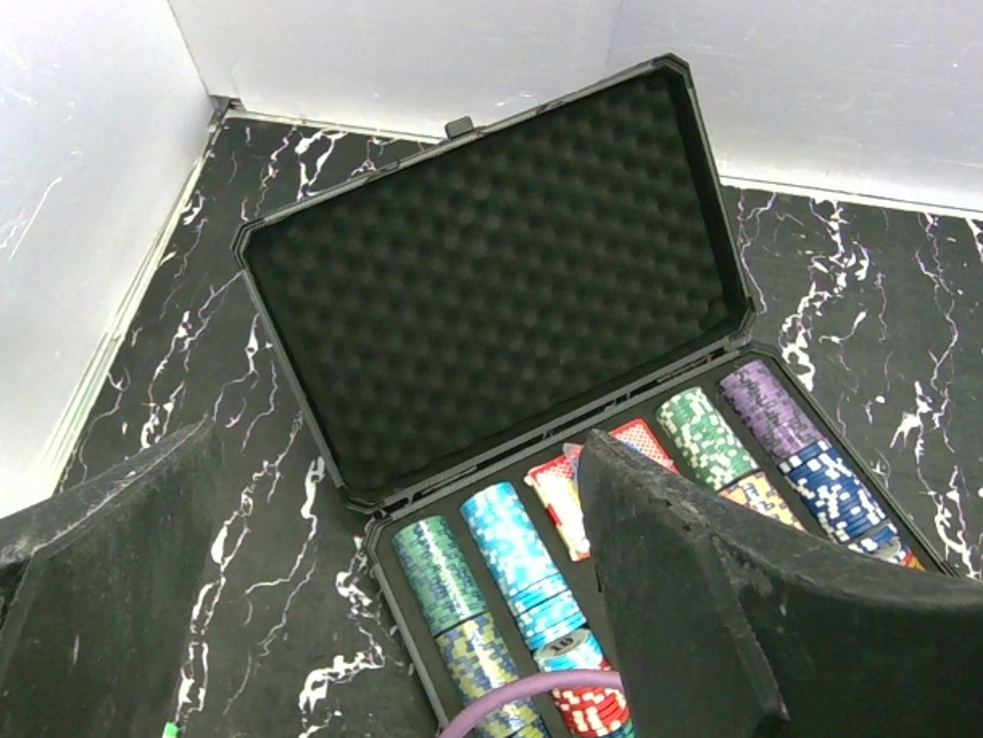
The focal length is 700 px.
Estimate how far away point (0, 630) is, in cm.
7.0
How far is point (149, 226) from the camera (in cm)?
66.4
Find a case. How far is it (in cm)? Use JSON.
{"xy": [501, 295], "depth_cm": 49.2}
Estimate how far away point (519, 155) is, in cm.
47.4
